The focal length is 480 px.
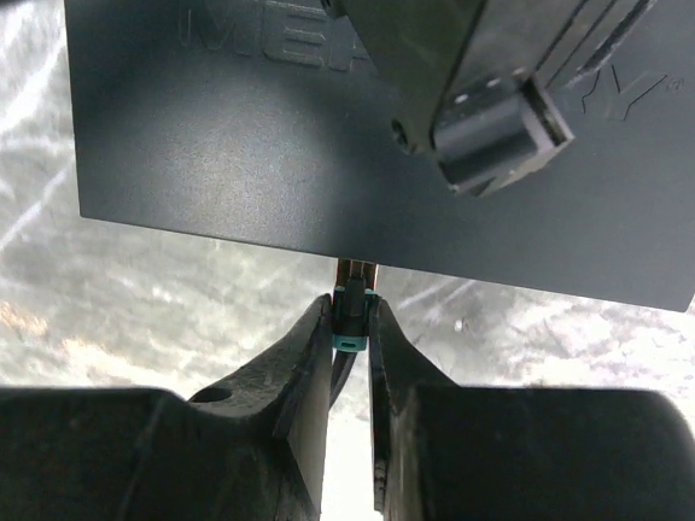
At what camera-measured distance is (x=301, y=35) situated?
3.97 inches

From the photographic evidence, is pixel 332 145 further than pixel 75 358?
No

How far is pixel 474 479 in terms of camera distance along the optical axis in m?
0.030

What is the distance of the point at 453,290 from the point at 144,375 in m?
0.123

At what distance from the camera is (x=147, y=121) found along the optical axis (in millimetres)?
110

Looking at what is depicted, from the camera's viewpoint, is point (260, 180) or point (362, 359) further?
point (362, 359)

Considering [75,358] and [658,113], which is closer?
[658,113]

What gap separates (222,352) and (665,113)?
0.516 ft

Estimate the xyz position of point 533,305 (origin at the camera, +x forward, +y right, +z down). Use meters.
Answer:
(0.160, 0.064, 0.015)

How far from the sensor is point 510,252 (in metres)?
0.118

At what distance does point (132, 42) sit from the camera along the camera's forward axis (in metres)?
0.104

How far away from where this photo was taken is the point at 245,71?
105 millimetres

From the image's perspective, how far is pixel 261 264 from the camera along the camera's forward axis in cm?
16.0

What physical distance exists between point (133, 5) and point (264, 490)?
3.90 inches

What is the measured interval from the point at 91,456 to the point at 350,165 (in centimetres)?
8.7

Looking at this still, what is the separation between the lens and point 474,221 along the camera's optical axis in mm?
113

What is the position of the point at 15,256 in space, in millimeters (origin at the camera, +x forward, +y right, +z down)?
(167, -114, -2)

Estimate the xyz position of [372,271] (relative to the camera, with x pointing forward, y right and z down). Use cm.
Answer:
(13.8, 0.7, 0.3)

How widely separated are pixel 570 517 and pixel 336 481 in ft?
0.658

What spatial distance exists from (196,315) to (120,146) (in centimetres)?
7.6

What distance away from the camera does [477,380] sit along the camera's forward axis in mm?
177
